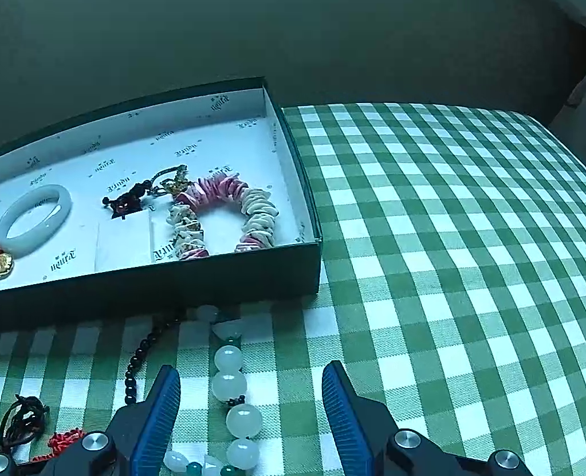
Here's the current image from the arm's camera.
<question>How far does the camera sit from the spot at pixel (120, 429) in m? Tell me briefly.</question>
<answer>About 0.072 m.</answer>
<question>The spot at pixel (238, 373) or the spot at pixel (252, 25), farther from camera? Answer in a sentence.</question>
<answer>That would be the spot at pixel (252, 25).</answer>
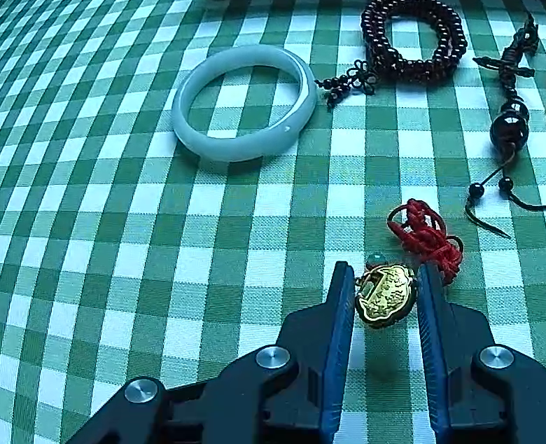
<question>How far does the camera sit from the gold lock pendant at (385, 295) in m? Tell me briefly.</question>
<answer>About 0.120 m.</answer>
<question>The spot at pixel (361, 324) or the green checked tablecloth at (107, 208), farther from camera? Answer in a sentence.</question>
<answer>That would be the green checked tablecloth at (107, 208).</answer>
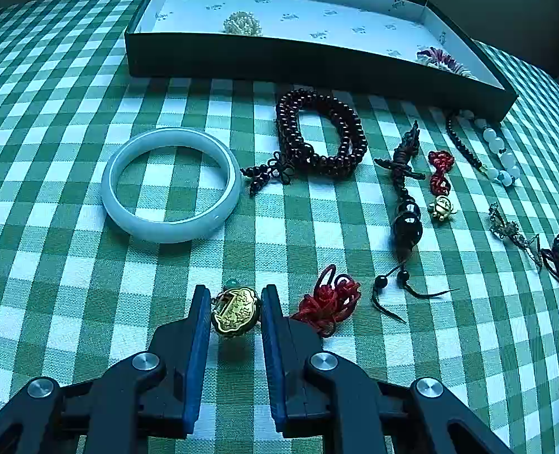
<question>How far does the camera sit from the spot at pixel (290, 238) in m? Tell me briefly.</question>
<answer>About 0.161 m.</answer>
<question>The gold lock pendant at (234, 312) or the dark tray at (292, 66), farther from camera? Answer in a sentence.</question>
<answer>That would be the dark tray.</answer>
